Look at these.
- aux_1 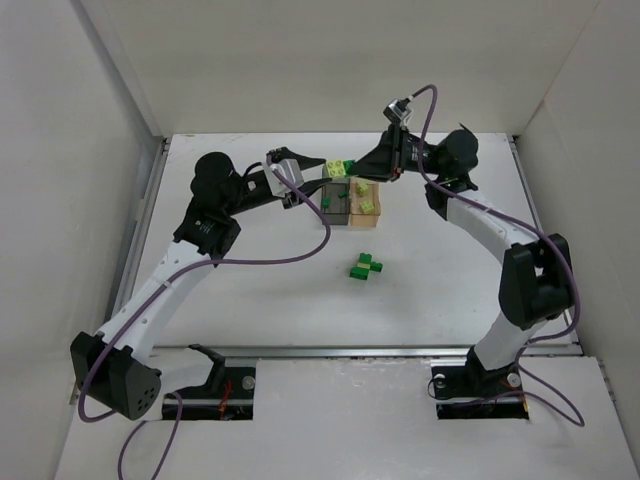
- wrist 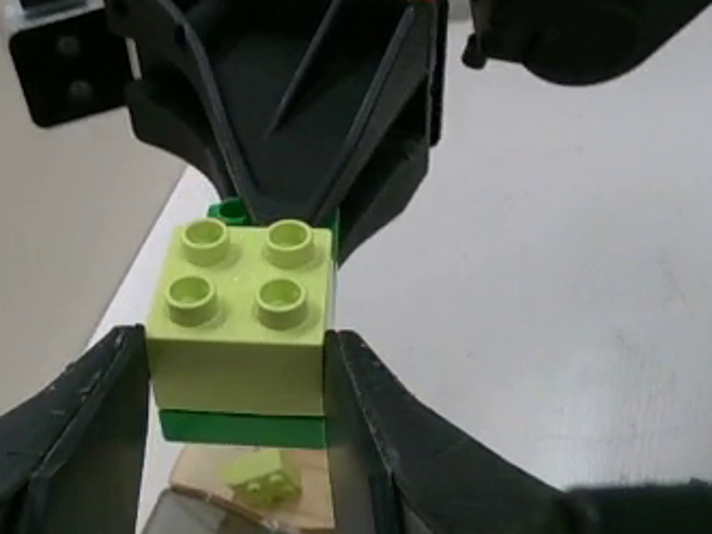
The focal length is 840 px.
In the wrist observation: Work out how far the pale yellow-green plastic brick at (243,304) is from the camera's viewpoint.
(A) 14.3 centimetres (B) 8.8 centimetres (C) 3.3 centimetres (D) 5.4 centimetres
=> A
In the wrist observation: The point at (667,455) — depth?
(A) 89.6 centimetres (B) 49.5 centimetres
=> B
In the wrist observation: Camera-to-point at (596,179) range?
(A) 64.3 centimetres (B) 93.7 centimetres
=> A
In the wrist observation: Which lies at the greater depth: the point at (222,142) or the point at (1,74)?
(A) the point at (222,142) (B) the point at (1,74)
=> B
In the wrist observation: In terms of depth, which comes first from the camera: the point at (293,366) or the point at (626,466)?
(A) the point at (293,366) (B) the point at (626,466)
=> A
